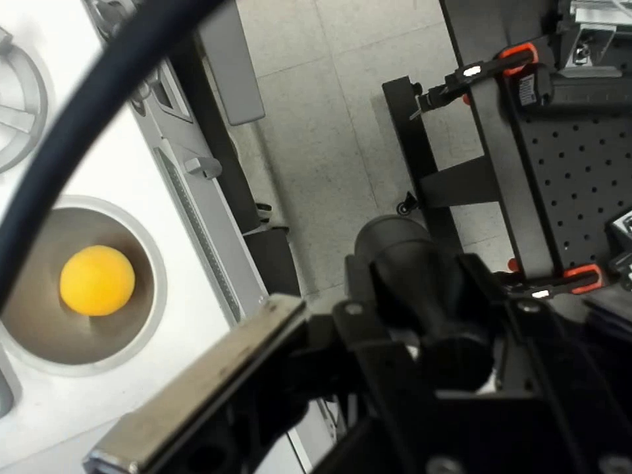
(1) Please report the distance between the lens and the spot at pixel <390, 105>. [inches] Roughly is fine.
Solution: 49in
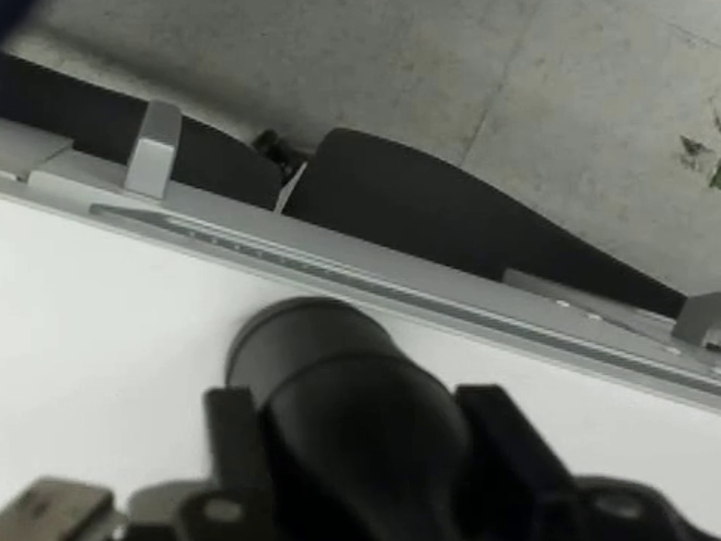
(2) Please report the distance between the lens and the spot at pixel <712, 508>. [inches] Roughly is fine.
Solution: 9in
